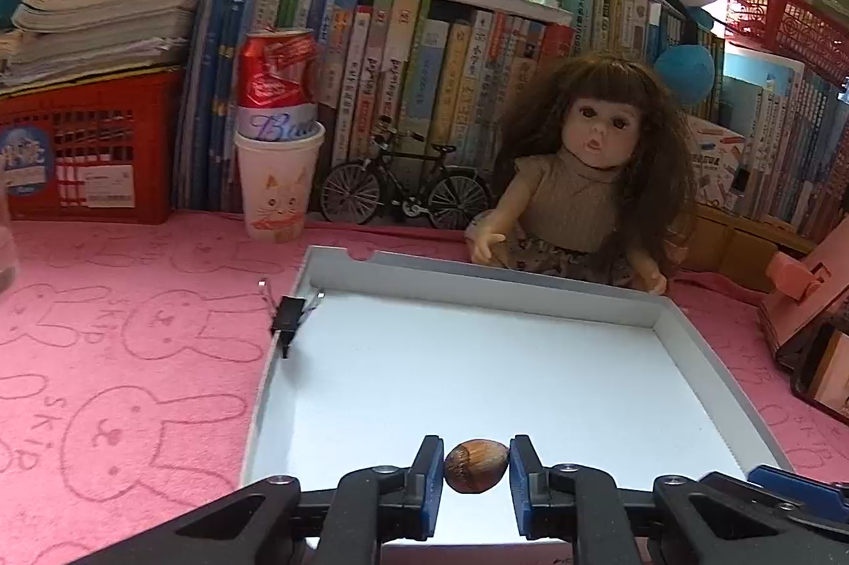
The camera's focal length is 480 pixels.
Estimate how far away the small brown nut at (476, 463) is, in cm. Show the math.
Real size: about 1.8 cm
Edges: (476, 439), (476, 494)
Apparent size = 494 - 439 = 55 px
Depth = focal length * real size / apparent size = 480 * 1.8 / 55 = 15.7 cm
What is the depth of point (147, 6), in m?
0.26
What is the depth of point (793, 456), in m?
0.32
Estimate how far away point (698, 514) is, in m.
0.08
